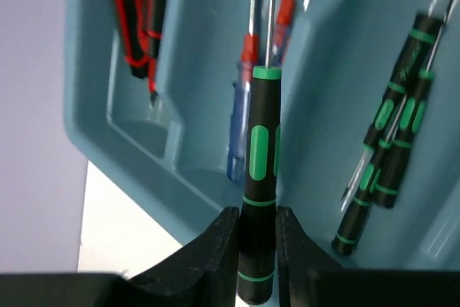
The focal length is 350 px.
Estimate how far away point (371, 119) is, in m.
0.25
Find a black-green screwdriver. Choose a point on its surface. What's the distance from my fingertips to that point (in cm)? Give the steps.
Where the fingertips would meet: pixel (257, 215), depth ≈ 14.9 cm
Black-green screwdriver: pixel (259, 182), depth ≈ 13.2 cm
Ahead = object depth - fingertip depth = 13.2 - 14.9 = -1.7 cm
Right of the fingertips ≈ 0.1 cm
Down from the fingertips ≈ -1.5 cm
Distance = √(ahead² + right² + down²) = √((-1.7)² + 0.1² + (-1.5)²) = 2.3 cm
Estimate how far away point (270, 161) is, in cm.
13.0
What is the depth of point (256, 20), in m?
0.29
